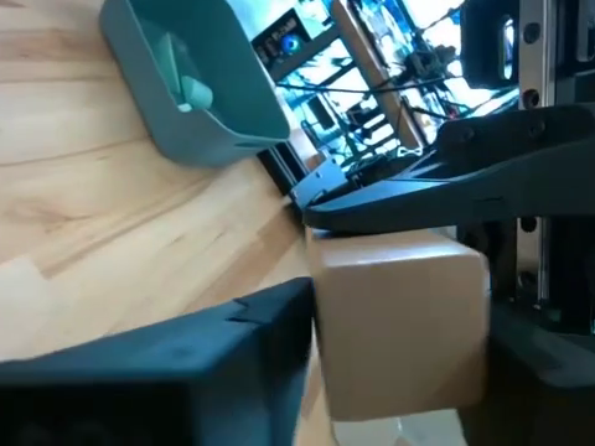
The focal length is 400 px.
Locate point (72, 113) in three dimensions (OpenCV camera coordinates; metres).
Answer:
(-0.181, -0.088, 0.341)

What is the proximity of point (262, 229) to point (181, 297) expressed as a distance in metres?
0.155

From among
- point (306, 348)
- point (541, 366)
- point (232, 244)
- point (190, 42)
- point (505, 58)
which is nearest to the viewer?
point (541, 366)

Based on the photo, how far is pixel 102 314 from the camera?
286 mm

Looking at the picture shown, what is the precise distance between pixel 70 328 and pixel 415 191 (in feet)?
0.818

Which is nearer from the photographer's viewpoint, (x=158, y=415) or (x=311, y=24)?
(x=158, y=415)

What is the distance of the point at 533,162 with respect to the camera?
0.341ft

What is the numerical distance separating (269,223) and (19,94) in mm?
267

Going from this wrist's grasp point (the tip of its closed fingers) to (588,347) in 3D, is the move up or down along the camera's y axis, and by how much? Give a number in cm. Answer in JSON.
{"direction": "down", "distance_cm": 2.1}

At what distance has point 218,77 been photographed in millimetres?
500

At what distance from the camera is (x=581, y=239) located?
0.414 ft

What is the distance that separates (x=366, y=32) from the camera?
5.594ft

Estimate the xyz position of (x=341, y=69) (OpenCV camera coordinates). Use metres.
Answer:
(0.313, -1.074, 2.809)

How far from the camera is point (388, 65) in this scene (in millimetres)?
1725

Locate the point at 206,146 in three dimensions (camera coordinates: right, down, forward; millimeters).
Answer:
(-84, -71, 387)

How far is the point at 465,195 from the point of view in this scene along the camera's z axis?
0.339 feet

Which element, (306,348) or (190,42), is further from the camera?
(190,42)

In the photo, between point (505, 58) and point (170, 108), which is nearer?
point (505, 58)

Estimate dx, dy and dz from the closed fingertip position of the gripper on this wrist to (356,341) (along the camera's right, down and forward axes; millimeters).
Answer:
(-9, 2, -33)

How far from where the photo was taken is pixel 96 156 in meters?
0.341

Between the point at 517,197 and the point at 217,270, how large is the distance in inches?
12.61

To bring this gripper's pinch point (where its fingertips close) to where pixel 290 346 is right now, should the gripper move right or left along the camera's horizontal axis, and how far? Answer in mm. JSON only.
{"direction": "left", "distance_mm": 22}

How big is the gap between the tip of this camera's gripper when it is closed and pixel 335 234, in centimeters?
2.0

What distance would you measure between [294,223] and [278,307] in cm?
46.6

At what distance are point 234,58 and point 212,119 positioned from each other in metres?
0.170

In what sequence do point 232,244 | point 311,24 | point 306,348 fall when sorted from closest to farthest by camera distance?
1. point 306,348
2. point 232,244
3. point 311,24

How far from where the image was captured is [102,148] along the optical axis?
1.145 feet
